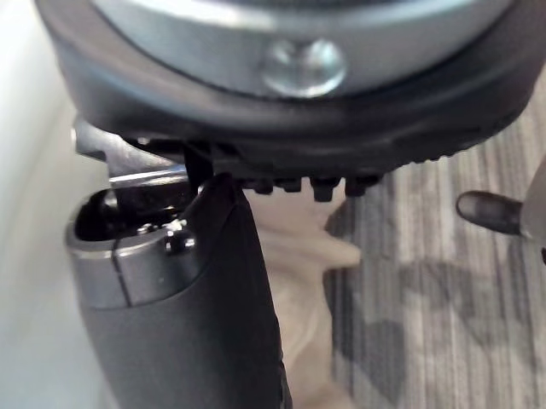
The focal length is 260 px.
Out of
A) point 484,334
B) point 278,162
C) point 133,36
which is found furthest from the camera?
point 484,334

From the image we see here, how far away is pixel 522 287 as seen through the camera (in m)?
0.516

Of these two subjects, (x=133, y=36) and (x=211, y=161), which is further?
(x=211, y=161)

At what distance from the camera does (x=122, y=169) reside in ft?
0.202

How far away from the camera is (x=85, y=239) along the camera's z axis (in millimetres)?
57

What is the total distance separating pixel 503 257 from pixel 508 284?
54mm

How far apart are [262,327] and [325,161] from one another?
5.1 centimetres

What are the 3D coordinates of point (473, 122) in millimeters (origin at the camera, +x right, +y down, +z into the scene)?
(47, -21, 63)

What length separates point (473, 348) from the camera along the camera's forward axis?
509 mm

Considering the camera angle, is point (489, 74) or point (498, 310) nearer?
point (489, 74)

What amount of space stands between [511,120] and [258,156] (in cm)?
7.0

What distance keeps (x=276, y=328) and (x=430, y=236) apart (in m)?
0.593

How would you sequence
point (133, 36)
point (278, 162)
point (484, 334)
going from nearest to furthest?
point (133, 36) → point (278, 162) → point (484, 334)

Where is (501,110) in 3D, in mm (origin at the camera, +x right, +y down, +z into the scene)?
(54, -24, 62)

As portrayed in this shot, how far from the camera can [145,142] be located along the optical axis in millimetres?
60

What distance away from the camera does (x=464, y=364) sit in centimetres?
50.5

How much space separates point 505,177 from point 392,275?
32.8 centimetres

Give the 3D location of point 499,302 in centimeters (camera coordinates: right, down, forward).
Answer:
(45.1, 19.2, 52.0)

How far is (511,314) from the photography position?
511 millimetres

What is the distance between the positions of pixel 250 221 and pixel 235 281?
1.9cm

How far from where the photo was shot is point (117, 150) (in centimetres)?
6.1

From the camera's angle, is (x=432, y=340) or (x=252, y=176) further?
(x=432, y=340)

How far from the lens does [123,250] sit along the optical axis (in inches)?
1.92
